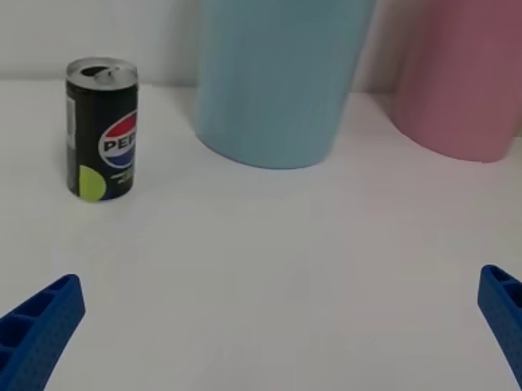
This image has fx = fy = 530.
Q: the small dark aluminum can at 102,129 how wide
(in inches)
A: 2.0 inches
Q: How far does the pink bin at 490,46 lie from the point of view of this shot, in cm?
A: 53.4 centimetres
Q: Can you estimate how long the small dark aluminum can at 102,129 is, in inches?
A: 4.4 inches
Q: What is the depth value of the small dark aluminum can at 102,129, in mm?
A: 384 millimetres
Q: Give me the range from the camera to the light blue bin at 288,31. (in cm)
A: 43.7 centimetres
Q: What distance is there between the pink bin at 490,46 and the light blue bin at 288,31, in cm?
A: 22.7 centimetres
